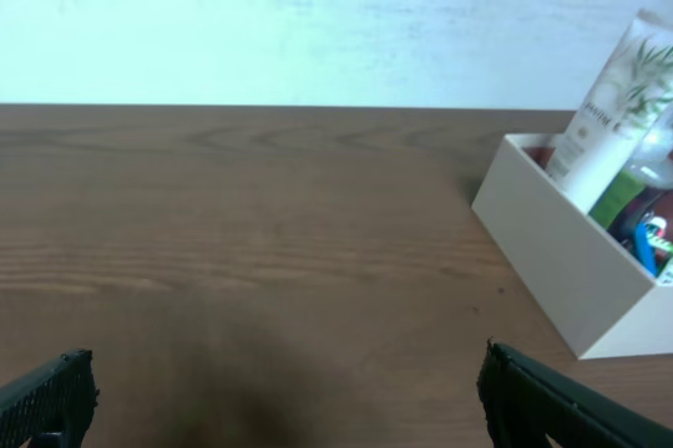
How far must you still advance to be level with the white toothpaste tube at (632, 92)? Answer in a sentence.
Projected onto the approach axis, the distance from the fingertips to the white toothpaste tube at (632, 92) comes to 23.0 cm.

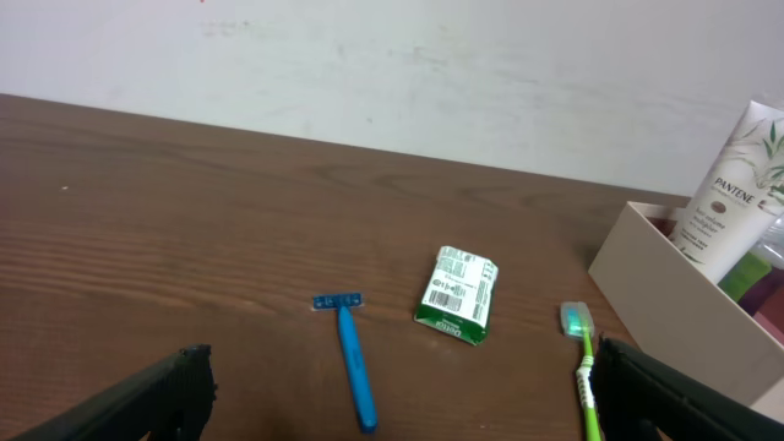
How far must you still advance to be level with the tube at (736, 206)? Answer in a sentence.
Projected onto the approach axis, the distance from the fingertips to the tube at (736, 206) comes to 20.3 cm.

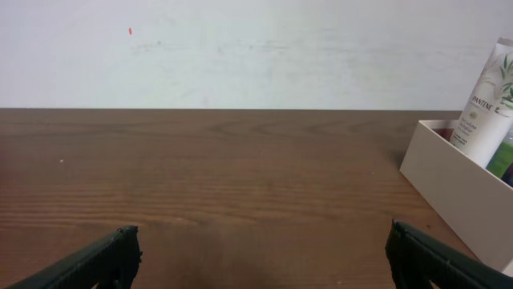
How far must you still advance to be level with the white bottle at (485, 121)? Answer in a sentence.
Projected onto the approach axis, the distance from the fingertips to the white bottle at (485, 121) comes to 21.0 cm.

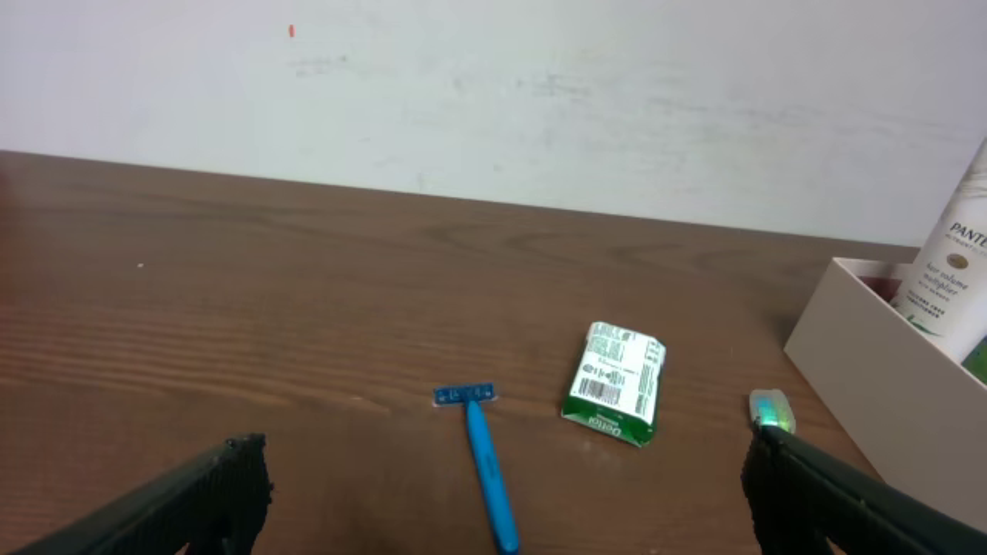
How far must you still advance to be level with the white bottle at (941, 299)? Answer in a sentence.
Projected onto the approach axis, the distance from the fingertips to the white bottle at (941, 299) comes to 19.8 cm.

